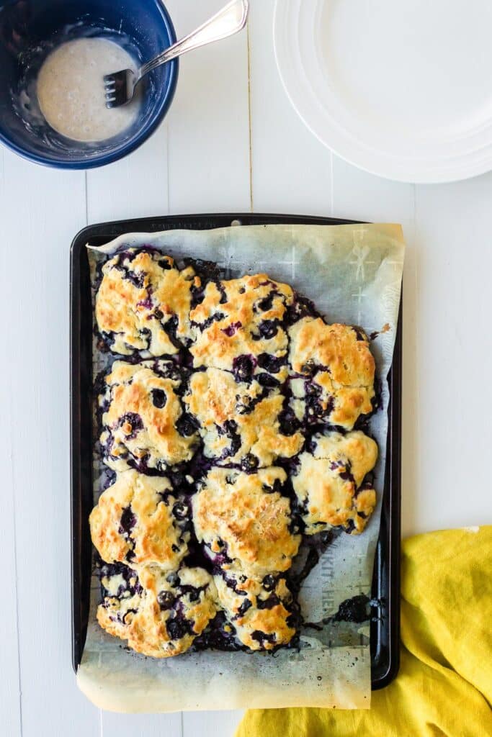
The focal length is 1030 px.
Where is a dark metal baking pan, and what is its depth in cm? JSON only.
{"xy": [85, 446], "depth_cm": 77.9}
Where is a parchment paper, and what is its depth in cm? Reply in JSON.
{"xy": [346, 563], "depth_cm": 77.8}
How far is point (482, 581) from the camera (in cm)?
79.0
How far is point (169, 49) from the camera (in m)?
0.75
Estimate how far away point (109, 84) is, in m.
0.77
